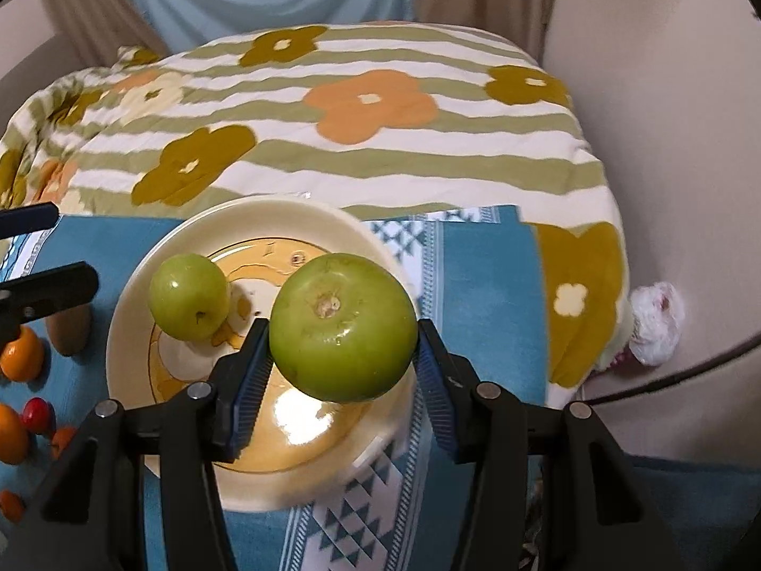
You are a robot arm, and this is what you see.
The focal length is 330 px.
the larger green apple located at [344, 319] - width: 1.9in
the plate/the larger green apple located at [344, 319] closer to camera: the larger green apple
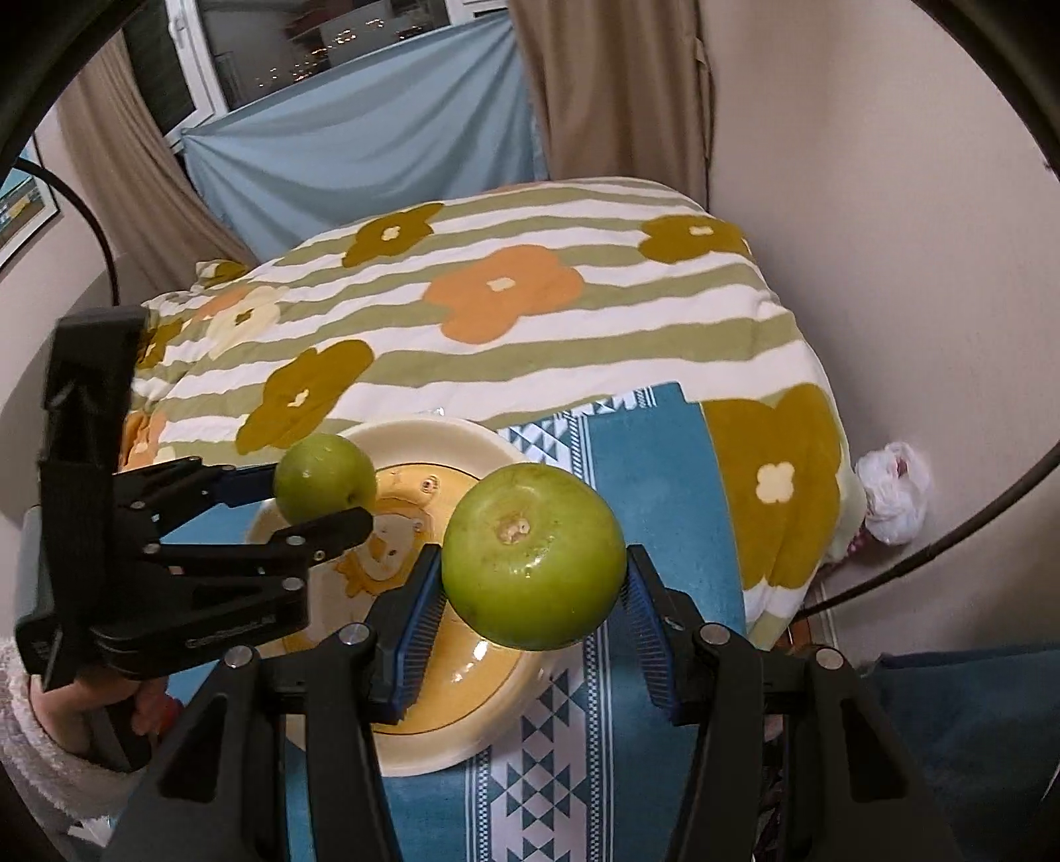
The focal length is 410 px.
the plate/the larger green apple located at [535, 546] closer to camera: the larger green apple
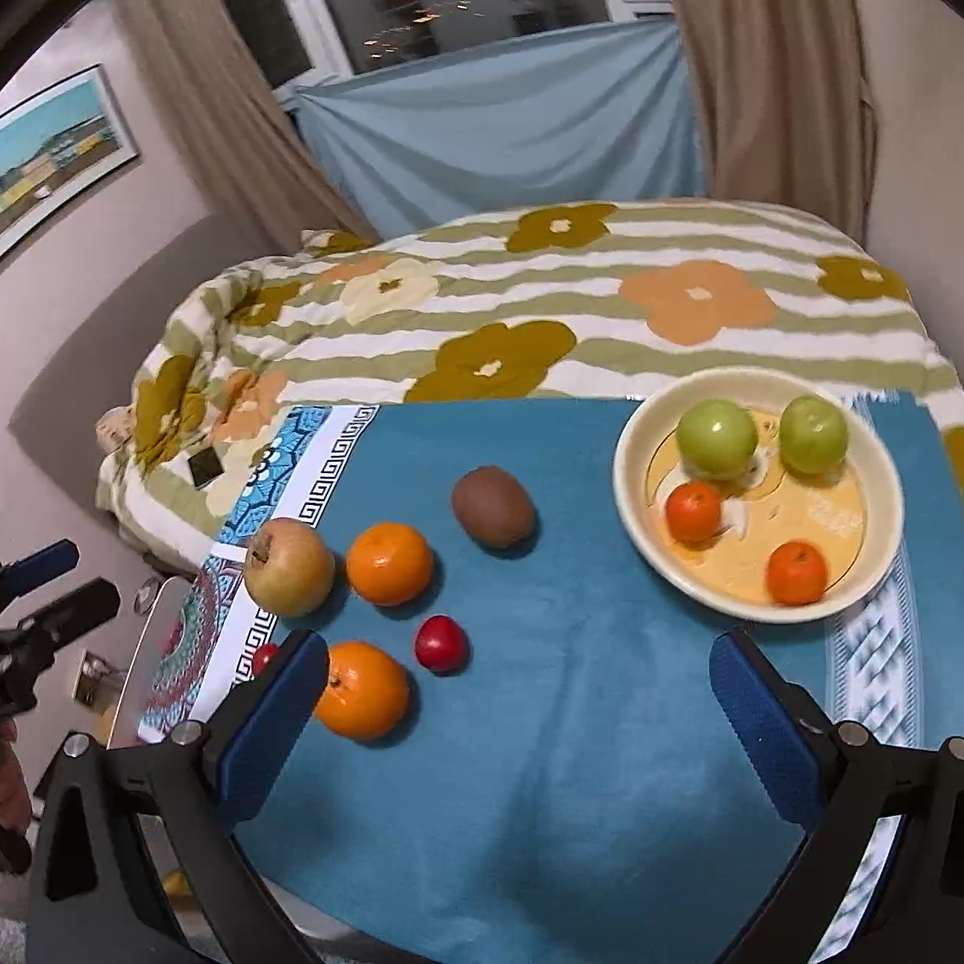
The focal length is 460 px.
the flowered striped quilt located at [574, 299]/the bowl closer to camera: the bowl
